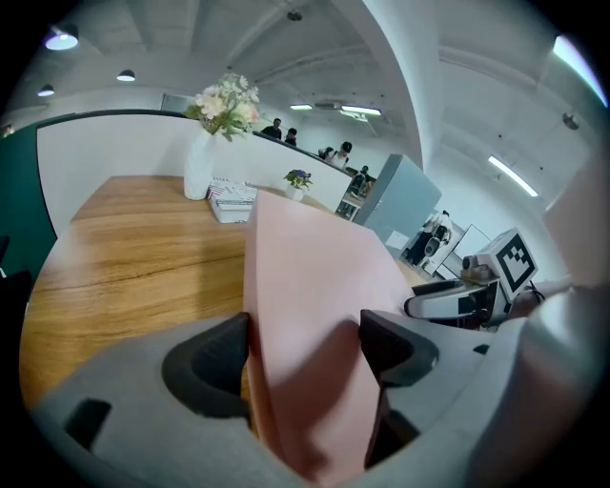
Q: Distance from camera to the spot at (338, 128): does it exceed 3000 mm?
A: Yes
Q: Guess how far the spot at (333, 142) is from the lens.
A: Its depth is about 4678 mm.
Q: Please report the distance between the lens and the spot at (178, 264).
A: I'd say 174 mm.
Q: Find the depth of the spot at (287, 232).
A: The spot at (287, 232) sits about 117 mm away.
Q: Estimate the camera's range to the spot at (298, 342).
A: Roughly 70 mm.
